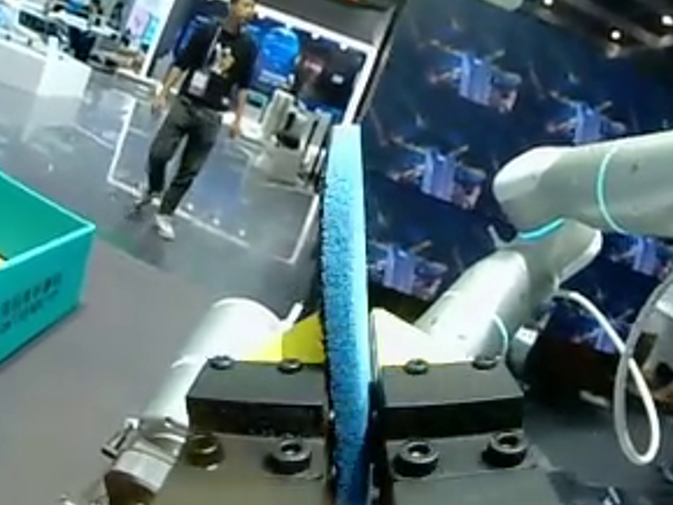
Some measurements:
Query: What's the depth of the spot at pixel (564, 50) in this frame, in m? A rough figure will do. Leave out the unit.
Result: 1.9
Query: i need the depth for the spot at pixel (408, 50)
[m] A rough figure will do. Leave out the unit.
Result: 2.0
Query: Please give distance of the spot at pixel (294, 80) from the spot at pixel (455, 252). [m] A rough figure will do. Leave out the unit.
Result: 4.9
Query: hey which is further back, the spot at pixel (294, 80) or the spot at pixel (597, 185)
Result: spot at pixel (294, 80)
